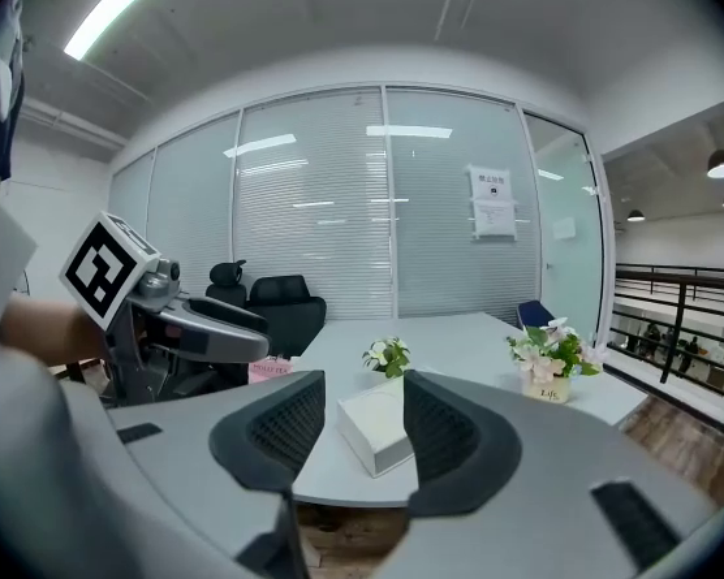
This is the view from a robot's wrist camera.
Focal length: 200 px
The range from the camera to pixel (392, 236) is 116.5 cm.
The range from the camera to pixel (311, 240) is 119.7 cm.
The range from the camera to pixel (328, 204) is 116.7 cm.
The range from the camera to pixel (395, 181) is 113.1 cm.
The range from the camera to pixel (485, 296) is 119.6 cm.
